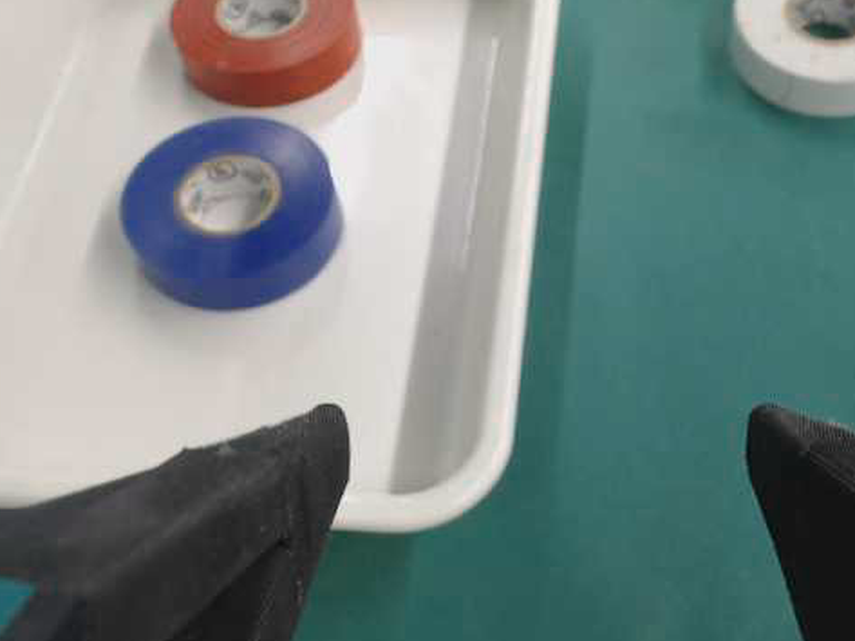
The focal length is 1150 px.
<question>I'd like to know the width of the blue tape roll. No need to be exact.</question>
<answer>roughly 0.07 meters</answer>
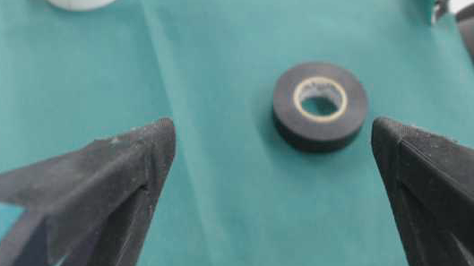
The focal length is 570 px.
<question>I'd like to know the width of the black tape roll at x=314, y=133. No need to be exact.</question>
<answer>roughly 0.07 meters</answer>
